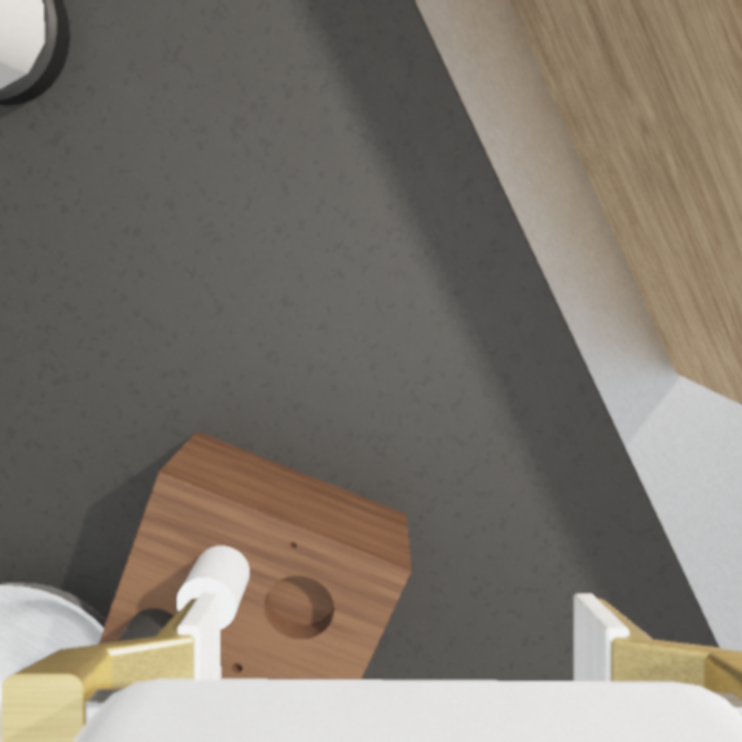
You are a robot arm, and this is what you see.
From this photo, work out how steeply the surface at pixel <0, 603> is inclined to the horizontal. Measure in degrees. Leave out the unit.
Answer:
37
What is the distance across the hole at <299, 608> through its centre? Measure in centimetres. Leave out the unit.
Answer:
4.3
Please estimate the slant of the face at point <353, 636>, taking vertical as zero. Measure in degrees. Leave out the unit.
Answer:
90
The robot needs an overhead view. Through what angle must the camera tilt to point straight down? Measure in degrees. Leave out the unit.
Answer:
12
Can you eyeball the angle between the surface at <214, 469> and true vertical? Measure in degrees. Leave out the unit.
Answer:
0
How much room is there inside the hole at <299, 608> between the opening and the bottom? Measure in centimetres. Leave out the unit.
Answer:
1.5
